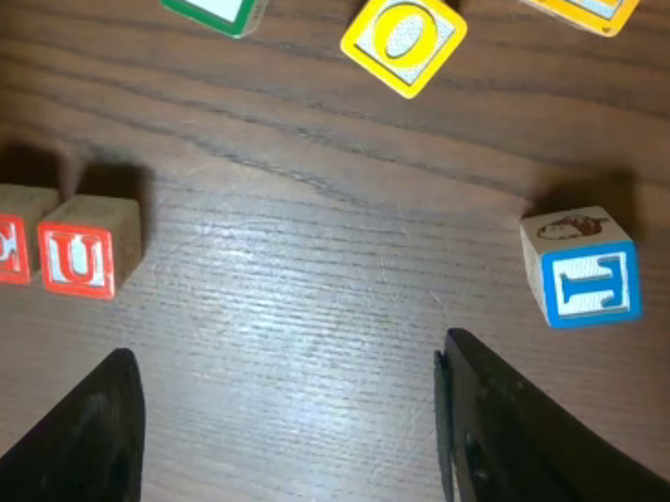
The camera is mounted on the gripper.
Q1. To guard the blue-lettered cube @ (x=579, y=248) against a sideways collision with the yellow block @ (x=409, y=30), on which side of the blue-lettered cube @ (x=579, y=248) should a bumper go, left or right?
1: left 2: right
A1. 1

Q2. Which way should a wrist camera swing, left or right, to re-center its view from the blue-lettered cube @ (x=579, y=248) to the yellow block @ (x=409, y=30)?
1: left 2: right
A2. 1

